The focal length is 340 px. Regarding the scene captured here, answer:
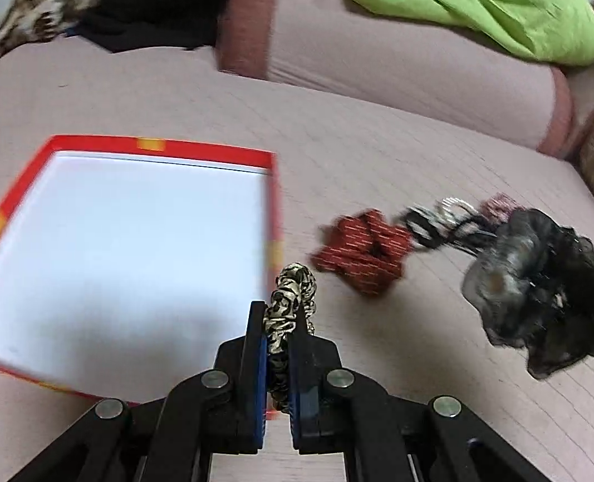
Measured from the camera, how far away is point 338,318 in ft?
0.896

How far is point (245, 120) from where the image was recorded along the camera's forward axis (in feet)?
1.433

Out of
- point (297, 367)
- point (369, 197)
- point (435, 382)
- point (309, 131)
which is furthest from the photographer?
point (309, 131)

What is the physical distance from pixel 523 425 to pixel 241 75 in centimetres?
65.6

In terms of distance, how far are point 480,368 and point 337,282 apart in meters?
0.157

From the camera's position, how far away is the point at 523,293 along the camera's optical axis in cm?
14.8

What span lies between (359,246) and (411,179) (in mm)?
178

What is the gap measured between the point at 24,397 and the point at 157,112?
38.3 centimetres

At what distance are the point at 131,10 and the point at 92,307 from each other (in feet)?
1.954

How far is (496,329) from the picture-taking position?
157mm

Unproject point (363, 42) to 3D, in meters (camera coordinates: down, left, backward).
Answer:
(-0.344, -0.121, -0.518)

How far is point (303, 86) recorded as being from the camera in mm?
576

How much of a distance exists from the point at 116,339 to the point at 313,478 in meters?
0.166

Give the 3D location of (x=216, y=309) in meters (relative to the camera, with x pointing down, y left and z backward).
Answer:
(0.052, 0.060, -0.249)

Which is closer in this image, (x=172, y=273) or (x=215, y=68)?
(x=172, y=273)

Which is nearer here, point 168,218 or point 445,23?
point 168,218

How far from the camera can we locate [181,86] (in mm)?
473

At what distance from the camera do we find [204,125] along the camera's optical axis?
0.414 metres

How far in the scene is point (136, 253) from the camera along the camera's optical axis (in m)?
0.263

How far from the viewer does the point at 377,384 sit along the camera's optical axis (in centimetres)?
7.8

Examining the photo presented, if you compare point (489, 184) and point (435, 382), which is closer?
point (435, 382)

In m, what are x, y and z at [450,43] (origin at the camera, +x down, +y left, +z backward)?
(-0.365, -0.295, -0.516)

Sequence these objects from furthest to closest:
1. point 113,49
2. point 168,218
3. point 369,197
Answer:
point 113,49
point 369,197
point 168,218
